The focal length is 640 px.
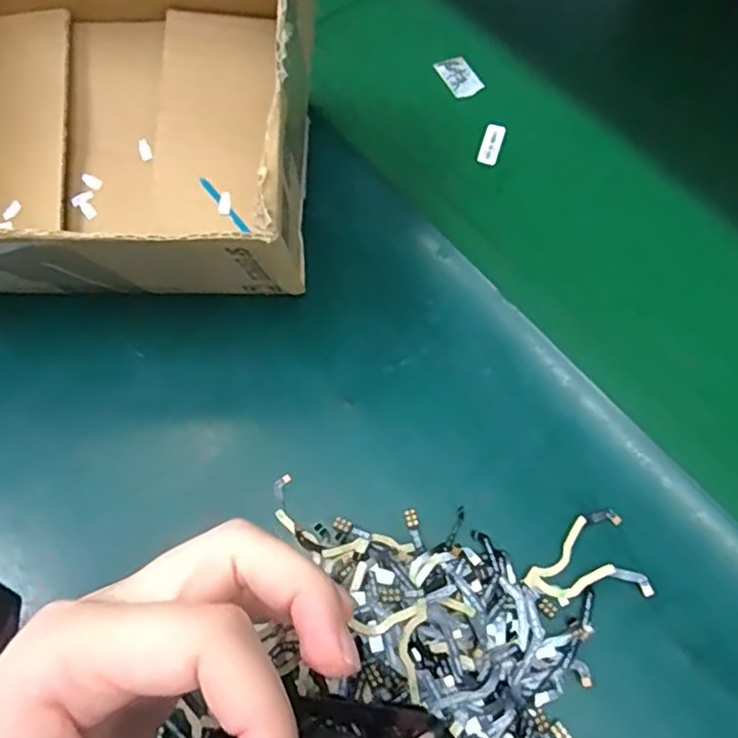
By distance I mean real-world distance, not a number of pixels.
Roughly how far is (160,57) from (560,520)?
0.291m

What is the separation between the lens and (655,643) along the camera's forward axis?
0.249 meters

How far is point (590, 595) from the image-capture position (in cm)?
25.5

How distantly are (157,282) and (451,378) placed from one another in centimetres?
14.3

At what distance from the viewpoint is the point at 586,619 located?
25.0 cm

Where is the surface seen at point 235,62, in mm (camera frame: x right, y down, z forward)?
(-67, -154, 321)

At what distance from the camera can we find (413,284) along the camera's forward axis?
1.043 ft

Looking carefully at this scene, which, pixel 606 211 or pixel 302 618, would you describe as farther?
pixel 606 211

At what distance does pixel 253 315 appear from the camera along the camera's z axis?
31.8 cm

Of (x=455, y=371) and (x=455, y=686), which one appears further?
(x=455, y=371)

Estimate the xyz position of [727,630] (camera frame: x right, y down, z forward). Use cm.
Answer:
(13.9, 10.2, 24.8)

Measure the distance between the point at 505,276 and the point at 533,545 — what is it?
0.524 feet

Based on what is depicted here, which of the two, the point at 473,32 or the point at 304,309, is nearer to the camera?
the point at 304,309

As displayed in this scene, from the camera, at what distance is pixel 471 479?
0.905ft

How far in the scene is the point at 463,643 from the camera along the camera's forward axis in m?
0.246

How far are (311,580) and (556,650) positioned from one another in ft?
0.415

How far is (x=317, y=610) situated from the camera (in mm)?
164

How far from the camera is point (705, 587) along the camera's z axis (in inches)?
10.03

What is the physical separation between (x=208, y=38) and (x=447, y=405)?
0.218 m

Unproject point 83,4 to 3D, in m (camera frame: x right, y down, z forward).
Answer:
(-0.147, -0.188, 0.330)

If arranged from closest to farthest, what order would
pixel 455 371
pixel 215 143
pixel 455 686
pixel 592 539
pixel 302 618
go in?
pixel 302 618 → pixel 455 686 → pixel 592 539 → pixel 455 371 → pixel 215 143

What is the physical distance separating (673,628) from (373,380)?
0.526 ft

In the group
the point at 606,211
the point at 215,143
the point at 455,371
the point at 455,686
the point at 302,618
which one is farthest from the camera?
the point at 606,211
